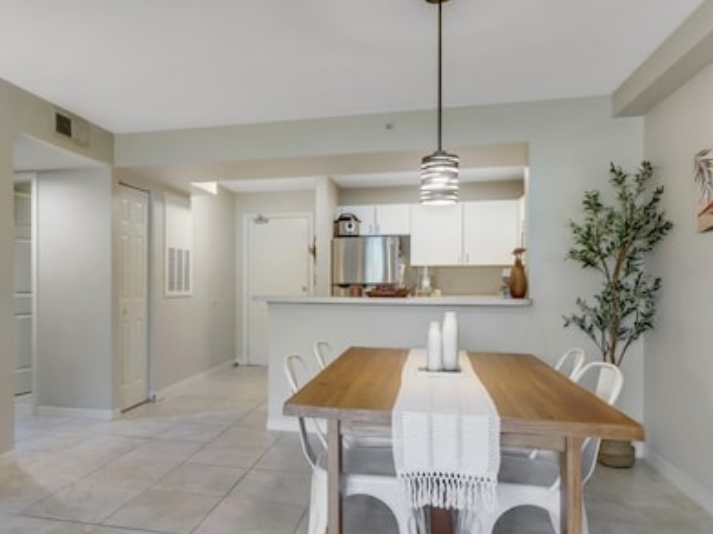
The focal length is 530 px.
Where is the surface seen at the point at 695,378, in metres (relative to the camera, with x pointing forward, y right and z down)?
(3.25, 1.88, 0.64)

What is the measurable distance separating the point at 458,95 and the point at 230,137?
181 cm

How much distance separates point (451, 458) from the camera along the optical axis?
1.66 metres

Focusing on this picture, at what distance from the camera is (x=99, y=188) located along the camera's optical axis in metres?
4.42

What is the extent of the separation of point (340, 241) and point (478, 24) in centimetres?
387

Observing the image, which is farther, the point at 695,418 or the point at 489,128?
the point at 489,128

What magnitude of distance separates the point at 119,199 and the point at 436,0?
3.27 metres

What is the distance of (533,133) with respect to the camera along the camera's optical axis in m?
4.08

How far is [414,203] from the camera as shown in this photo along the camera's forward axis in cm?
680

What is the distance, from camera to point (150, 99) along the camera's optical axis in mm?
3704

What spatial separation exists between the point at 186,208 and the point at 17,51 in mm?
3215

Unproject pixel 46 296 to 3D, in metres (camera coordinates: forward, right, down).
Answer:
(4.43, -2.79, 0.26)

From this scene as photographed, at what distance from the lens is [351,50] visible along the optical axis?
310 centimetres

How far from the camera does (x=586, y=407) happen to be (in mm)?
1847

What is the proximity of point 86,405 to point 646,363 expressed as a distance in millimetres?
4405

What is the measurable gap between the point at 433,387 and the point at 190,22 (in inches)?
84.0

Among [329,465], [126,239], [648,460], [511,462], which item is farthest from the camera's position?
[126,239]

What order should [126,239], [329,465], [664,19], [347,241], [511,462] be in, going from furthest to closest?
[347,241] → [126,239] → [664,19] → [511,462] → [329,465]

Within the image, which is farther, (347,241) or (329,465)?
(347,241)

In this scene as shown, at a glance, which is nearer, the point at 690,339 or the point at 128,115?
the point at 690,339

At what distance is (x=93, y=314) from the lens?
4.35 metres

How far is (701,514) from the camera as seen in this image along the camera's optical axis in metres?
2.93

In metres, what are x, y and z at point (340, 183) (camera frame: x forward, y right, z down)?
(6.76, -0.25, -1.03)
